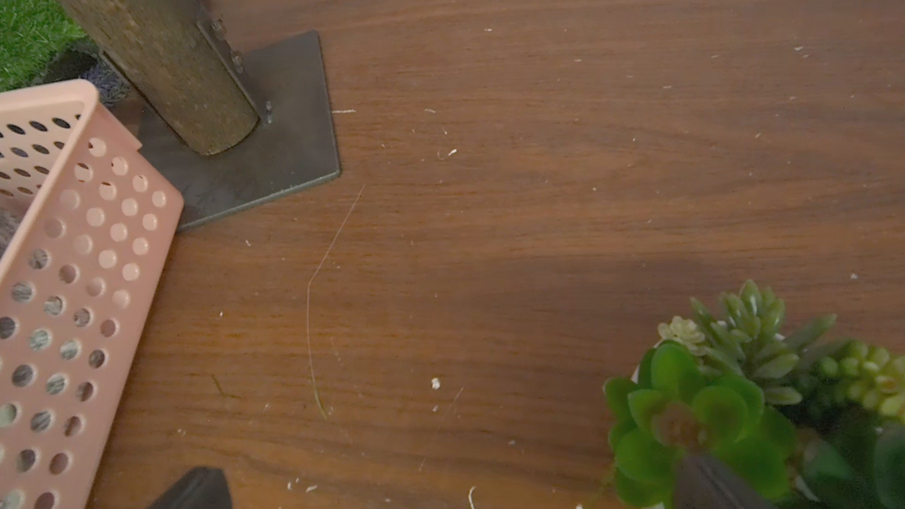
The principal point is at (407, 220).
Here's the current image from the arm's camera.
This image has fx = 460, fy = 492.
Give the small potted succulent's location relative to the fingertip point as (x, y, z) in cm; axes follow the camera with x right, y forward, z up.
(9.6, 4.2, 0.2)
